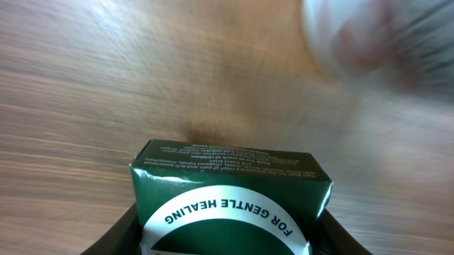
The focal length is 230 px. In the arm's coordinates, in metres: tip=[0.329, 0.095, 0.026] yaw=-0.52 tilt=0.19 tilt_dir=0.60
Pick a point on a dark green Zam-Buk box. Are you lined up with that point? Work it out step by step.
Dark green Zam-Buk box: pixel (232, 200)
Going straight down, the gripper lands at: (225, 209)
Offset right in the picture ≈ 0.000 m
Offset up in the picture ≈ 0.020 m
Picture right, in the arm's axes = (cos(yaw), sin(yaw)) = (cos(-0.52), sin(-0.52)) = (0.868, -0.497)
Picture up, in the arm's axes = (-sin(yaw), cos(yaw)) = (0.497, 0.868)
Move = offset right × picture right + offset up × picture up = 0.000 × (0.868, -0.497) + 0.020 × (0.497, 0.868) = (0.010, 0.017) m
New position = tip + move = (0.329, 0.095) + (0.010, 0.017) = (0.339, 0.112) m
Distance to move = √(0.010² + 0.017²) = 0.01972 m
Lined up (within 0.02 m)? 0.01972 < 0.02, so yes
